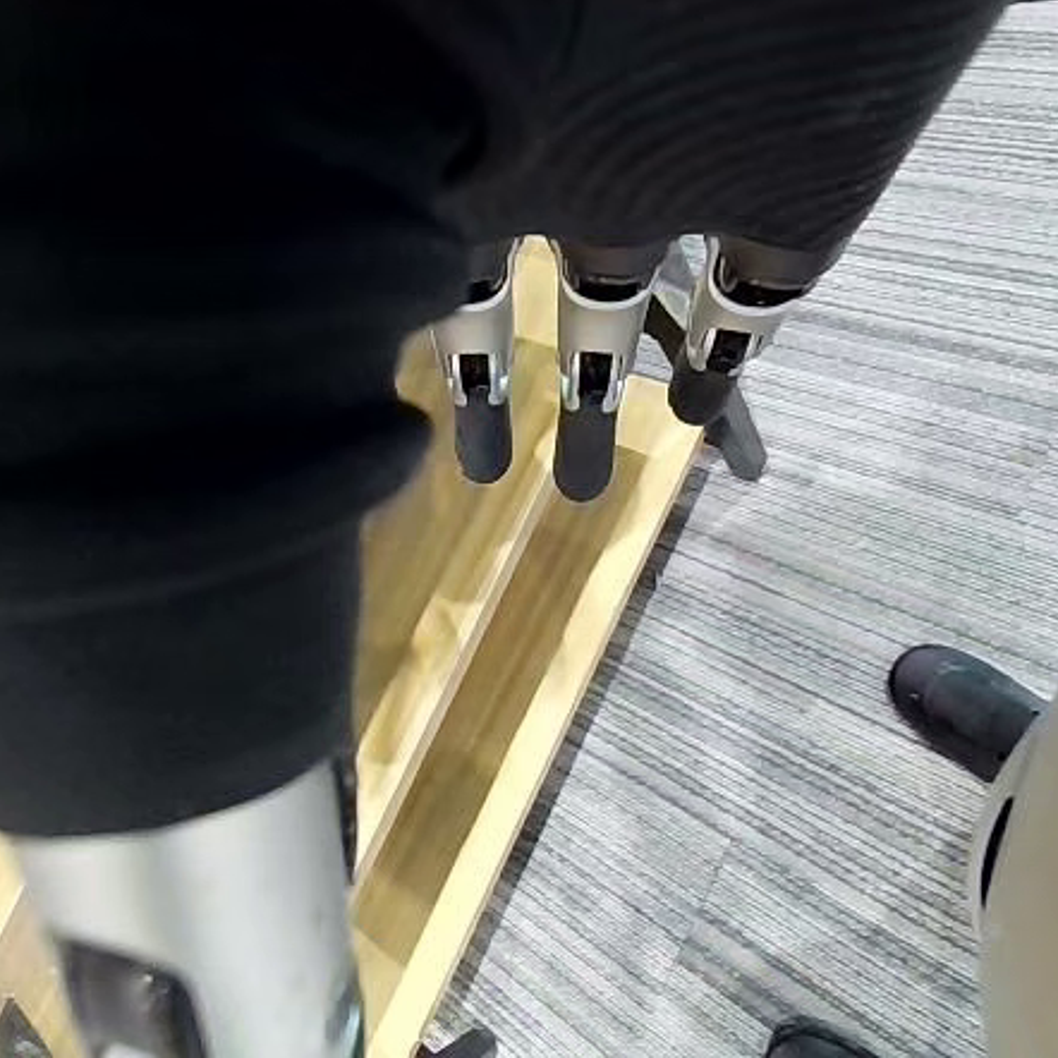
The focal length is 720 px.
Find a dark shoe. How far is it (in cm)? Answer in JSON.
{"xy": [958, 700], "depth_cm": 46.5}
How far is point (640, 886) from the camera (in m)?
0.537
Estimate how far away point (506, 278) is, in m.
0.135
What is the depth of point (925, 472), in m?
0.525
